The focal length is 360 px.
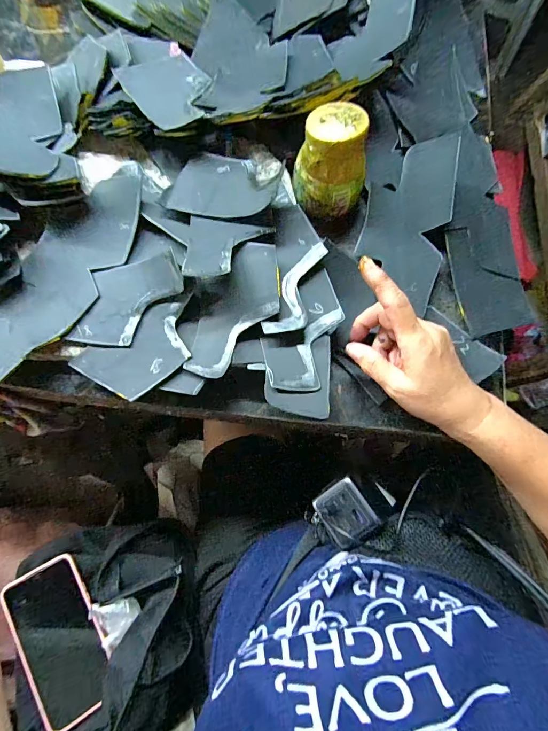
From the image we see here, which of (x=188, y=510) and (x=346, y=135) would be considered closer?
(x=346, y=135)

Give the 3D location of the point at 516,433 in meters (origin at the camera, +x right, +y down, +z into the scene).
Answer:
(0.192, 0.054, 0.284)

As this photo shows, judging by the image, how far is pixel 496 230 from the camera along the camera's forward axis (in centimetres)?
38.3

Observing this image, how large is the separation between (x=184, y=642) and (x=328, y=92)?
60.8 cm

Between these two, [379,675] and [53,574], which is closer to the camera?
[379,675]

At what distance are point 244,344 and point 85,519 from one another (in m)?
0.42

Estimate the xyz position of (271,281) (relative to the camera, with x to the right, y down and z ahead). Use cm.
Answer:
(-0.3, -7.5, 32.1)

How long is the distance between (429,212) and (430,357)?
0.598 ft

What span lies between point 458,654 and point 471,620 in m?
0.03

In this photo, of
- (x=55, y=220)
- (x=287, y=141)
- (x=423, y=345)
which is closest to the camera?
(x=423, y=345)

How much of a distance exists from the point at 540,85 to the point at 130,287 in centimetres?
146.2

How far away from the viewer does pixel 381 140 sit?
42.4cm

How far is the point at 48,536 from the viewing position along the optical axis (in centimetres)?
50.4

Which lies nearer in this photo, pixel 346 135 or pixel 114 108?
pixel 346 135

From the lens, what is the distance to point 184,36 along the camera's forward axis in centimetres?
44.5

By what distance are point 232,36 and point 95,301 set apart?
1.286ft

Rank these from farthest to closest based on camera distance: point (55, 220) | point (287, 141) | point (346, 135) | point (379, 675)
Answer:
point (287, 141) → point (55, 220) → point (346, 135) → point (379, 675)

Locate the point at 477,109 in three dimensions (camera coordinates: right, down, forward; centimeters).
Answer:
(24.8, -31.2, 43.9)

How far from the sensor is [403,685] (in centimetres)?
21.1

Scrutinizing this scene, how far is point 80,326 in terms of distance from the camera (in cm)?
33.6

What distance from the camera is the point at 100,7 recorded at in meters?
0.41

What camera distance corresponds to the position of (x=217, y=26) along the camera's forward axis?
453mm

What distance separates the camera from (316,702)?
0.21 meters
